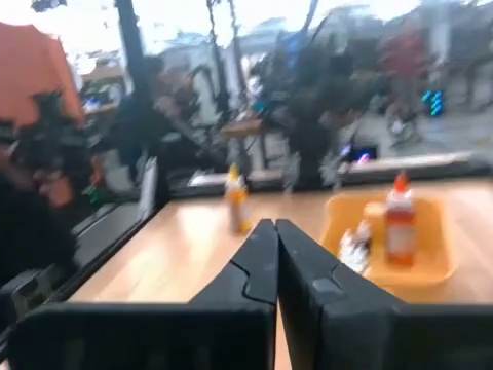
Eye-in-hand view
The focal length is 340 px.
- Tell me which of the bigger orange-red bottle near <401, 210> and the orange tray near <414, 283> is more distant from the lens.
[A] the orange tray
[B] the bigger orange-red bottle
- B
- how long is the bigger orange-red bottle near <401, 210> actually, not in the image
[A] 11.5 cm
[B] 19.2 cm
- A
